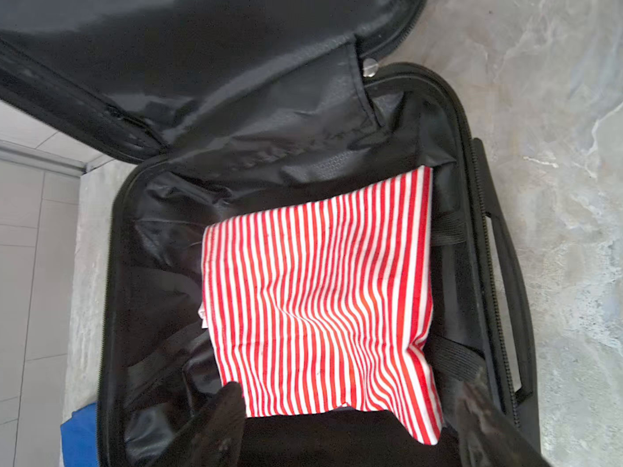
Input: Viewed upside down, would the black handle look higher in the photo than the luggage?
Output: yes
Input: Which edge should a side-to-side scan start from, right or left, if the luggage is meant to come ahead of the black handle?
Output: left
Input: Cropping steadily from the right border, which object starts losing pixels first: the luggage or the black handle?
Output: the black handle
